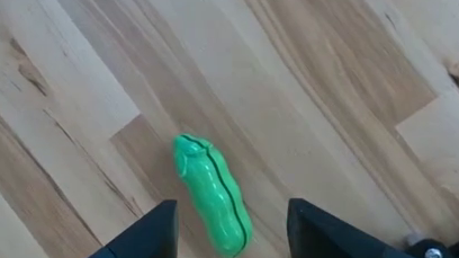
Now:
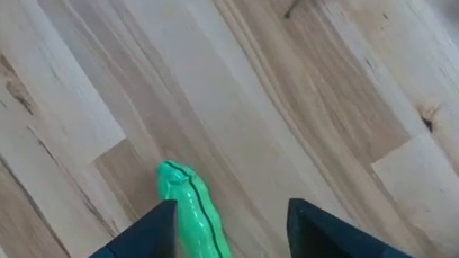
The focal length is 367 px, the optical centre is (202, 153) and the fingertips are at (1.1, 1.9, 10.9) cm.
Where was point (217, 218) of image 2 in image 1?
[237, 189]
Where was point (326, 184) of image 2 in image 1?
[347, 147]
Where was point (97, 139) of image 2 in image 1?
[112, 116]
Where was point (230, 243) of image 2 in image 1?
[251, 214]
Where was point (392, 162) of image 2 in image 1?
[417, 122]
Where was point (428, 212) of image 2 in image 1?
[456, 173]
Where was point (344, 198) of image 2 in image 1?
[367, 162]
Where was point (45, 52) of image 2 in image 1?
[54, 32]
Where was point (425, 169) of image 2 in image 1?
[453, 127]
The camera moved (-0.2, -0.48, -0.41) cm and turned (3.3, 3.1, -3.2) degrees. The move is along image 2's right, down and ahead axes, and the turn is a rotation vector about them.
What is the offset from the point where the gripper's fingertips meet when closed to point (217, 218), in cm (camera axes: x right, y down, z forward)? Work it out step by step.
In image 1: (237, 189)
Lens distortion: small
With the camera's turn undone = (237, 189) rotated by (-3.3, -3.1, 3.2) degrees = (215, 212)
Disparity in y = 212 − 218 = -6 px, too small to triangulate
Depth ≈ 25.3 cm
Right of the camera = (x − centre x) × depth ÷ focal length = (217 − 202) × 25.3 ÷ 367 = 1.0 cm
Down from the camera = (y − centre y) × depth ÷ focal length = (218 − 153) × 25.3 ÷ 367 = 4.5 cm
From the fingertips = (right, down, depth) − fingertips = (1.0, 4.5, 25.3) − (1.1, 1.9, 10.9) = (-0.1, 2.6, 14.4) cm
Would closing now pinch that exact spot? no
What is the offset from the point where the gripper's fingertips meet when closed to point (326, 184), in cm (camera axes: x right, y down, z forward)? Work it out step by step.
In image 1: (347, 147)
Lens distortion: small
With the camera's turn undone = (347, 147) rotated by (-3.3, -3.1, 3.2) degrees = (324, 175)
Disparity in y = 175 − 184 = -9 px, too small to triangulate
Depth ≈ 25.9 cm
Right of the camera = (x − centre x) × depth ÷ focal length = (326 − 202) × 25.9 ÷ 367 = 8.8 cm
Down from the camera = (y − centre y) × depth ÷ focal length = (184 − 153) × 25.9 ÷ 367 = 2.2 cm
From the fingertips = (right, down, depth) − fingertips = (8.8, 2.2, 25.9) − (1.1, 1.9, 10.9) = (7.7, 0.3, 15.0) cm
Would closing now pinch that exact spot? no
